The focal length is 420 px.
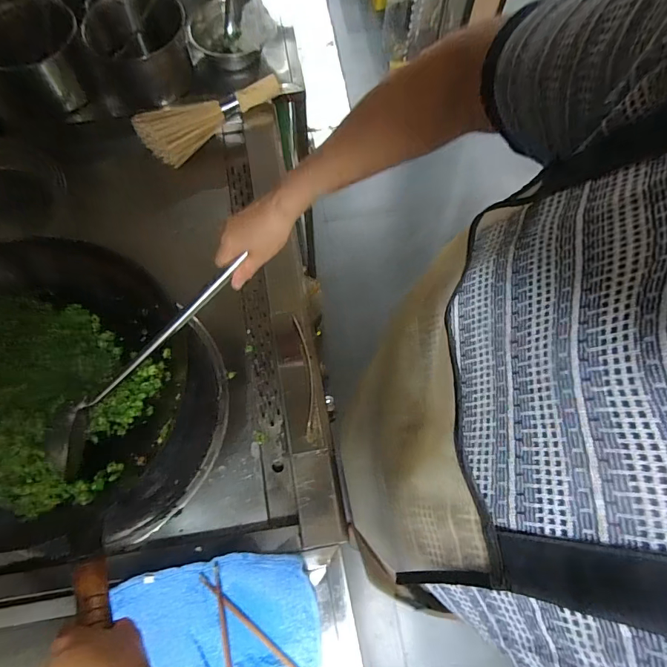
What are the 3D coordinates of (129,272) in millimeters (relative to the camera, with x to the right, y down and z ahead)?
(-302, -86, 621)

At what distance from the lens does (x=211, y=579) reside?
55.2cm

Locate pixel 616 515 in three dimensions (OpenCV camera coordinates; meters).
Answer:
(0.111, 0.072, 0.165)

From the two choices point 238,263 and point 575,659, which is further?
point 238,263

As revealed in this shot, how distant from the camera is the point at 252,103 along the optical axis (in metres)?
0.90

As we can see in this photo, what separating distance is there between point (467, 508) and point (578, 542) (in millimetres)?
53

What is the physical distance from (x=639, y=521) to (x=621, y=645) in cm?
4.8

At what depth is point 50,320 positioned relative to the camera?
2.127ft

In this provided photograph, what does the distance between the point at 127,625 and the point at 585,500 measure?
0.41 metres

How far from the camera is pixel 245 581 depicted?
55.4 centimetres

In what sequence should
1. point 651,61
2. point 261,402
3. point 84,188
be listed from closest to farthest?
point 651,61 → point 261,402 → point 84,188

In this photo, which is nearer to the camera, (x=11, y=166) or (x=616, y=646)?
(x=616, y=646)

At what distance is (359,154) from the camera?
456 millimetres

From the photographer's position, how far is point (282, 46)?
942 mm

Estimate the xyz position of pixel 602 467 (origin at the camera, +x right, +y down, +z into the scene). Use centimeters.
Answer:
(10.8, 5.5, 17.1)

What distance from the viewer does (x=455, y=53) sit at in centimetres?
40.0

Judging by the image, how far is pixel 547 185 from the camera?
256mm

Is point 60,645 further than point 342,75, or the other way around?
point 342,75

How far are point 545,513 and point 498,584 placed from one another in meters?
0.04

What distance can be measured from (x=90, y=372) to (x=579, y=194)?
65.3 cm

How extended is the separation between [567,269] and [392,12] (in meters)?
2.17

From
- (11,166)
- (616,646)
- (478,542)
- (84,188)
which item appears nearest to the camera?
(616,646)

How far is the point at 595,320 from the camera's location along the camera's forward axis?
190mm
